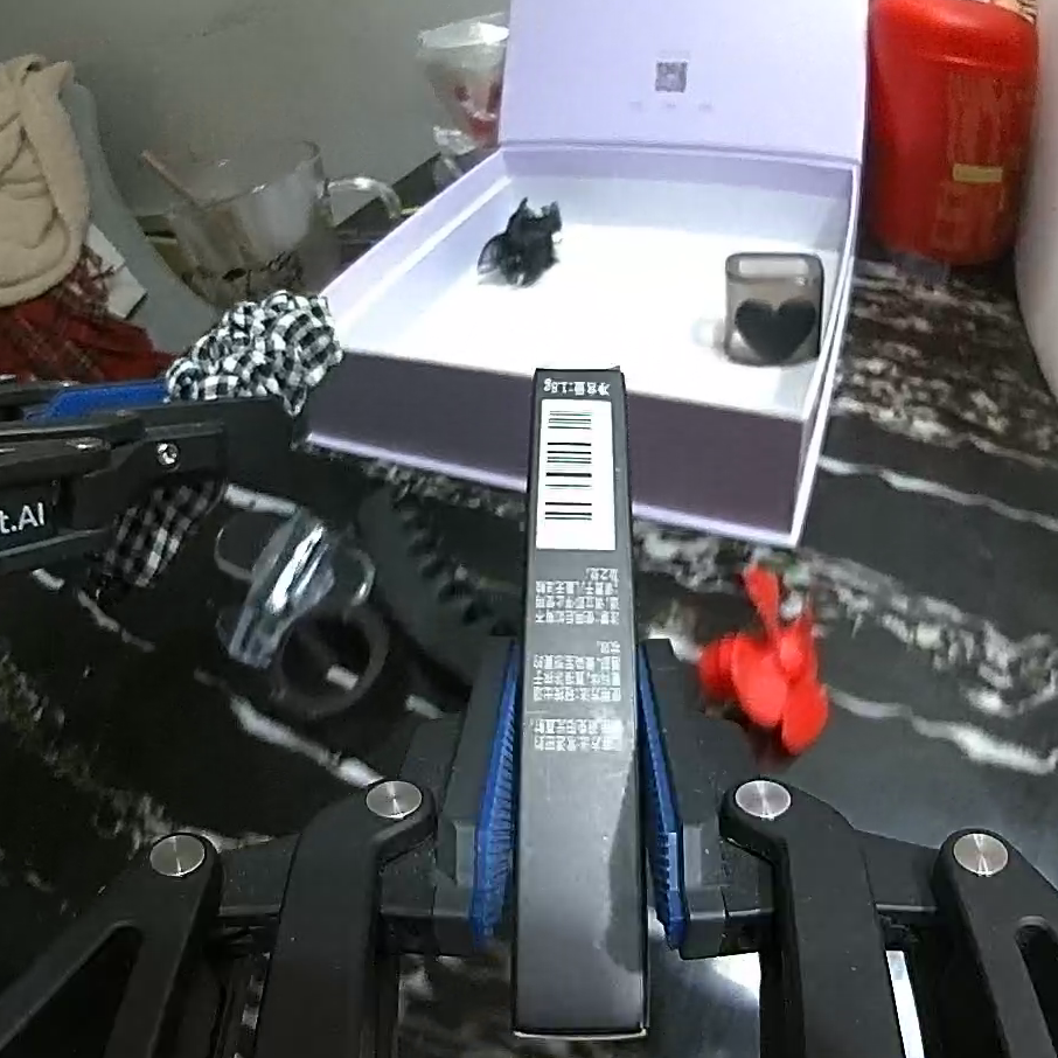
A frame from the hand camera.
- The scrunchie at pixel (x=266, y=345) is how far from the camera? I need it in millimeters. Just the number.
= 167
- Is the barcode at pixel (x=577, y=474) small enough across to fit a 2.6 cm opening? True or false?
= True
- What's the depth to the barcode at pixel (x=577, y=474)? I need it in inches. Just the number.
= 5.0
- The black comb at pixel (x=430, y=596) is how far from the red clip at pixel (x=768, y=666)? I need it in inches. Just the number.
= 4.4
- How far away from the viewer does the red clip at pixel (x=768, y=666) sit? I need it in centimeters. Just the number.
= 18.7
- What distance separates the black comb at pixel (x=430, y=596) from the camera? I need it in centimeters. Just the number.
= 23.4
